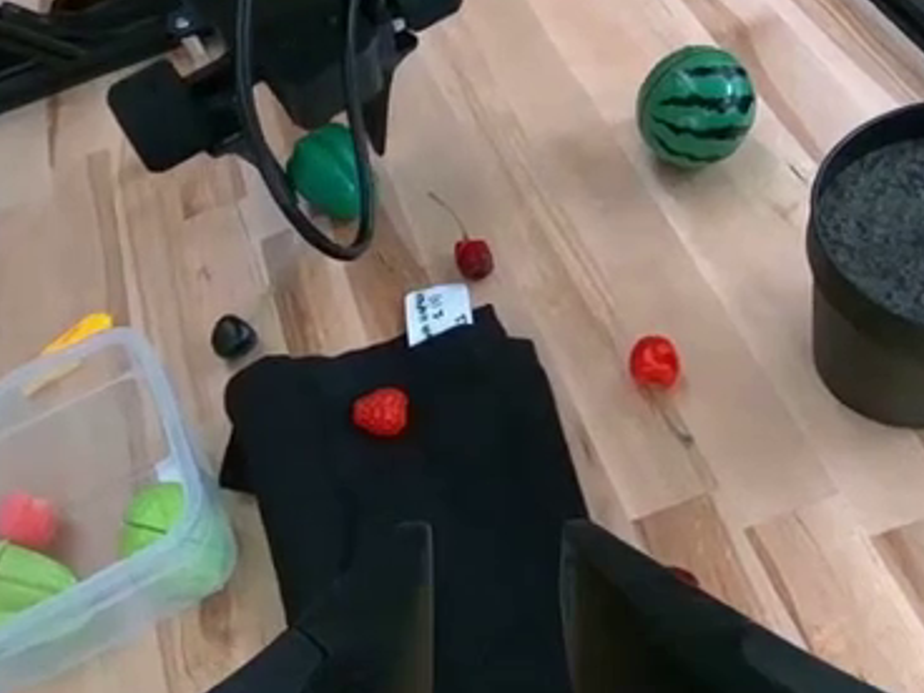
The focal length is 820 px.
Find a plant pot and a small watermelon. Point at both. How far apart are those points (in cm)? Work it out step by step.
Plant pot: pixel (912, 375), depth ≈ 32.1 cm
Small watermelon: pixel (696, 99), depth ≈ 42.1 cm
Difference across the image ≈ 15.8 cm
Depth difference = 42.1 - 32.1 = 10.0 cm
Straight-line distance = √(difference across the image² + depth difference²) = √(15.8² + 10.0²) = 18.7 cm
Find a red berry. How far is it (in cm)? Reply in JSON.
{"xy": [382, 405], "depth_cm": 40.0}
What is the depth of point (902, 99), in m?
0.462
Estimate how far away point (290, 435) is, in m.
0.398
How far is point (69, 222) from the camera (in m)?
0.542
